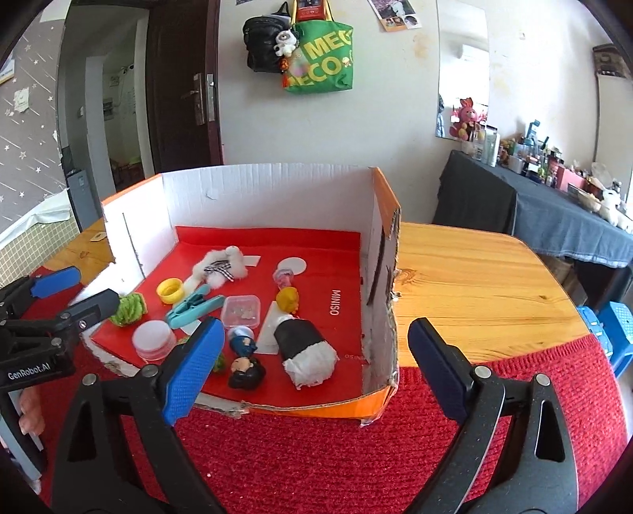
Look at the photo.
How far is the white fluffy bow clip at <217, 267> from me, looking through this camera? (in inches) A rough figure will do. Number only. 10
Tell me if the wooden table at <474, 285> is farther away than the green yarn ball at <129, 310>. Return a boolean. true
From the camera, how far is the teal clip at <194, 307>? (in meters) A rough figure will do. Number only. 0.20
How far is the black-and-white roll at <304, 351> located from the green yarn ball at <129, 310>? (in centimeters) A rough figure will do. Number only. 17
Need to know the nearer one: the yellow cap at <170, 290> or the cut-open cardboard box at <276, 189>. yellow cap
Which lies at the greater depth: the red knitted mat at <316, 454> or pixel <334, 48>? pixel <334, 48>
